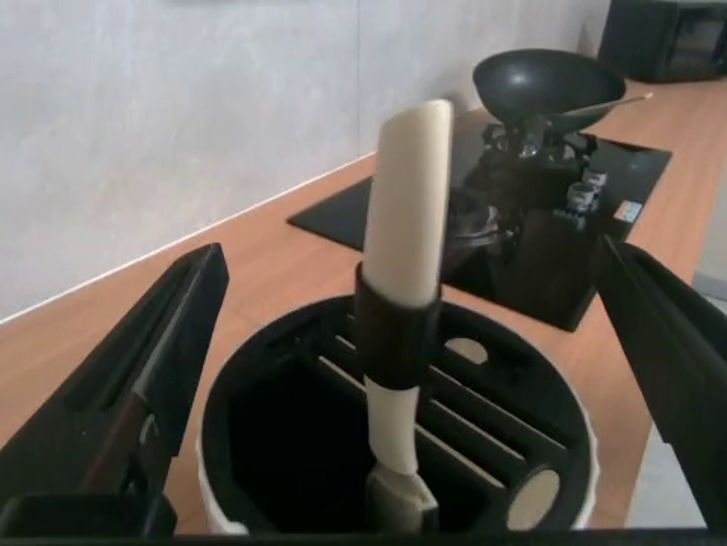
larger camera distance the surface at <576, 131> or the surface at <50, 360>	The surface at <576, 131>
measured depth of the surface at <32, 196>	553 mm
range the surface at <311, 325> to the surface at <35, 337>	446 mm
